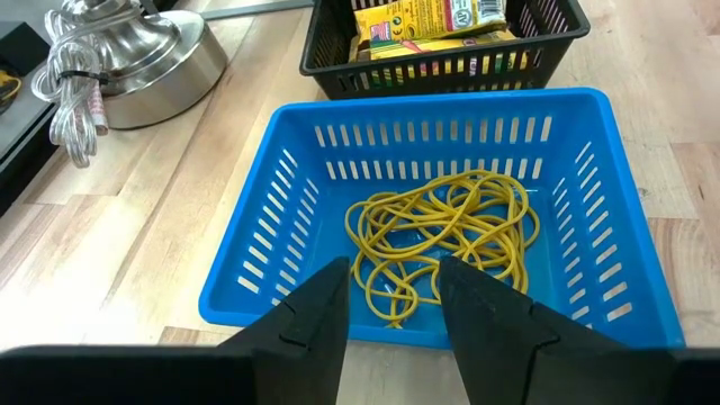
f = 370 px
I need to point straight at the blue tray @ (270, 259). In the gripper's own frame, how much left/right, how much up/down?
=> left 5.3 centimetres, then down 2.6 centimetres
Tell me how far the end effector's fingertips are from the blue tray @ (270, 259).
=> 8.1 centimetres
